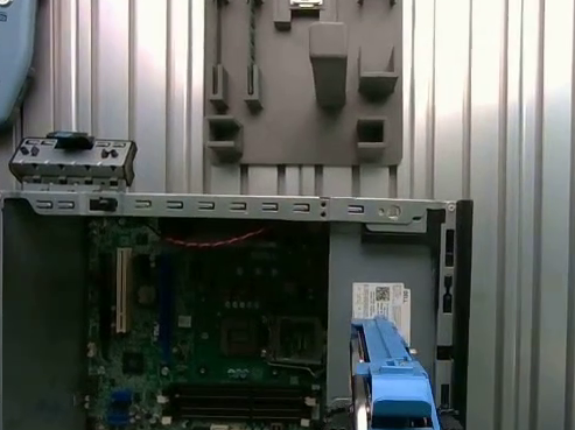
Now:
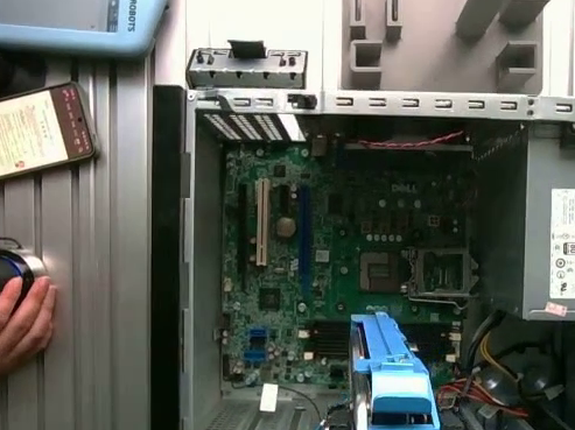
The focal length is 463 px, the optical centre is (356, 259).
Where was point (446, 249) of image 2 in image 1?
[300, 317]
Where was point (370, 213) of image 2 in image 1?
[229, 280]
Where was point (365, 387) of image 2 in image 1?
on the gripper
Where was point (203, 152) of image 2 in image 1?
[47, 226]
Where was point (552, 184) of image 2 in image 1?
[353, 278]
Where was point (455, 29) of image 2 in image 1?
[316, 99]
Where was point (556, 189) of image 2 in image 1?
[357, 283]
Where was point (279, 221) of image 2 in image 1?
[140, 289]
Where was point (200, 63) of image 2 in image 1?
[24, 155]
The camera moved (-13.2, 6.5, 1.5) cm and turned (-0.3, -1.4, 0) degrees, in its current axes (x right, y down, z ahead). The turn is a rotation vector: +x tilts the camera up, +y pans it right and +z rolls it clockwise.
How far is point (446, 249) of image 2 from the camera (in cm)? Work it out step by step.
Match in image 1: (300, 317)
Lens distortion: small
Without the rotation = (300, 317) rotated by (0.3, 1.4, 0) degrees = (311, 314)
Parallax in x = 311 - 446 = -135 px
Pixels from centre = 311 - 356 = -45 px
Depth = (focal length * move right - pixels from centre * move ahead) / parallax = (463 * (-13.2) - (-45) * 1.5) / (-135) = (-6111.6 - (-67.5)) / (-135) = -6044.1 / (-135) = 44.8 cm
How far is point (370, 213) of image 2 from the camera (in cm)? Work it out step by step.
Match in image 1: (229, 280)
Lens distortion: small
Without the rotation = (229, 280) rotated by (0.3, 1.4, 0) degrees = (241, 277)
Parallax in x = 241 - 370 = -129 px
Pixels from centre = 241 - 356 = -115 px
Depth = (focal length * move right - pixels from centre * move ahead) / parallax = (463 * (-13.2) - (-115) * 1.5) / (-129) = (-6111.6 - (-172.5)) / (-129) = -5939.1 / (-129) = 46.0 cm
